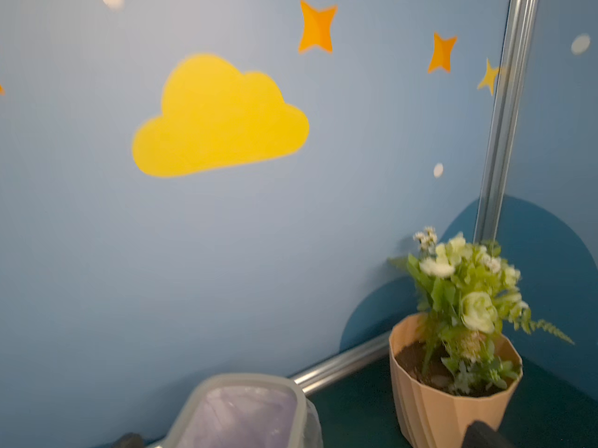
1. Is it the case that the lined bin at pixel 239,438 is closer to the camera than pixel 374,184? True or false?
True
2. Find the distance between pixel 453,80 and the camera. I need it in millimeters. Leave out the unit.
576
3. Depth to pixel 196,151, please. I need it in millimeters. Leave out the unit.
415
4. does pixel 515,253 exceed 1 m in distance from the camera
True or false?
False
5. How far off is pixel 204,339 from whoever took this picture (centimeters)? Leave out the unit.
49.3
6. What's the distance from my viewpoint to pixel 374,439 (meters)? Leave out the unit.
0.552
